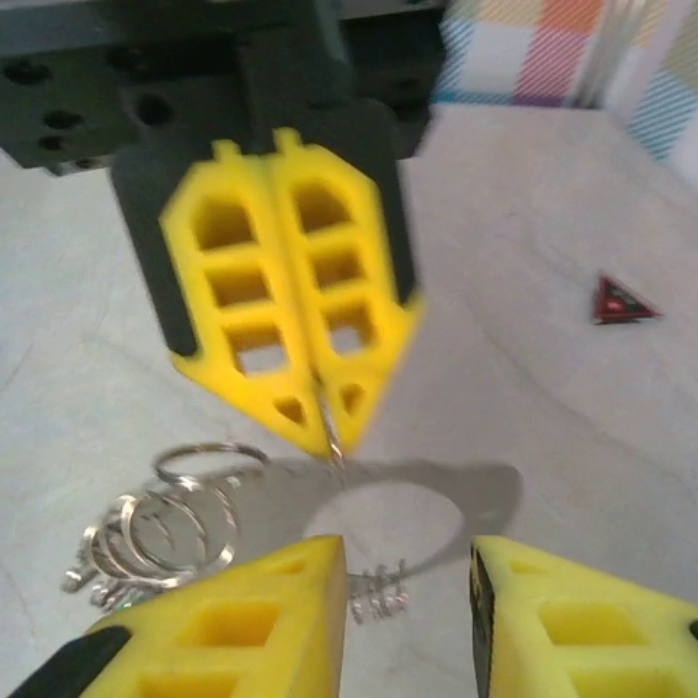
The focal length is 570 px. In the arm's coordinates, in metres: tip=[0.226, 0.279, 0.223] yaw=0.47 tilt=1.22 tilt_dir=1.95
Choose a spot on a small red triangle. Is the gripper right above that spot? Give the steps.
Small red triangle: pixel (618, 306)
Going straight down, the gripper lands: below the picture
Gap right in the picture: about 0.232 m
Gap up in the picture: about 0.320 m
Picture right, in the arm's axes = (cos(yaw), sin(yaw)) = (cos(0.47), sin(0.47)) = (0.892, 0.453)
Picture up, in the arm's axes = (-sin(yaw), cos(yaw)) = (-0.453, 0.892)
Move = gap right * picture right + gap up * picture up = 0.232 * (0.892, 0.453) + 0.320 * (-0.453, 0.892) = (0.062, 0.391) m
Goal = tip + move = (0.226, 0.279) + (0.062, 0.391) = (0.288, 0.670) m
Distance to move = sqrt(0.062^2 + 0.391^2) = 0.396 m
Lined up (within 0.02 m)? 0.396 >= 0.02, so no
